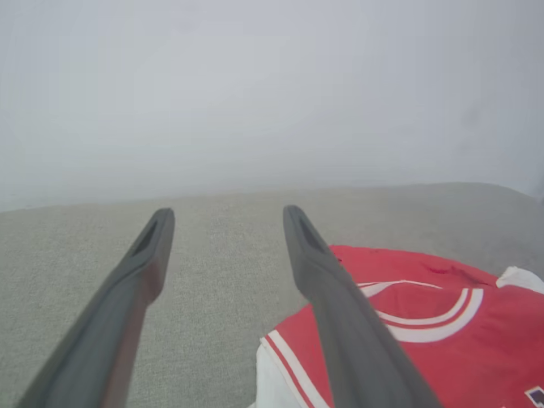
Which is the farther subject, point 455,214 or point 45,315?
point 455,214

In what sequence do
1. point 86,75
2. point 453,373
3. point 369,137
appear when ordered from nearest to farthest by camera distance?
point 453,373, point 86,75, point 369,137

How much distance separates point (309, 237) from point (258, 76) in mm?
516

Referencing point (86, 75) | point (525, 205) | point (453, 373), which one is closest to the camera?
point (453, 373)

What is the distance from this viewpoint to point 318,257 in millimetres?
85

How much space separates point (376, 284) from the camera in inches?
11.68

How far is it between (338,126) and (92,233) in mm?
538

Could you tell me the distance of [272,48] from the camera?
1.705 feet

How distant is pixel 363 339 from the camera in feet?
0.211

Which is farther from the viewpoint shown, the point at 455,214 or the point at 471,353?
the point at 455,214

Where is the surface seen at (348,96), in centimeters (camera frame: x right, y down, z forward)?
(16.6, -23.4, 61.8)

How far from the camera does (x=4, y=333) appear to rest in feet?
0.707

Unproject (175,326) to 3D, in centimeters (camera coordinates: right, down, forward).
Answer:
(-8.8, 11.2, 24.6)

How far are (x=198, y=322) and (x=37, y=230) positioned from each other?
272mm

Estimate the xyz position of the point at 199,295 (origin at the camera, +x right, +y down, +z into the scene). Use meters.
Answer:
(-0.073, 0.093, 0.277)

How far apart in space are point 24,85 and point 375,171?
0.782m

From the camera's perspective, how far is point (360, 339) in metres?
0.064

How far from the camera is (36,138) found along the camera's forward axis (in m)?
0.471

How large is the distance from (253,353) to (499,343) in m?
0.208

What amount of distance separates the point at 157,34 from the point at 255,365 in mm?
513

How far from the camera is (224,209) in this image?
16.59 inches

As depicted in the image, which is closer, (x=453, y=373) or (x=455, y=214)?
(x=453, y=373)

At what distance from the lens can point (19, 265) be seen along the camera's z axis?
0.282 metres
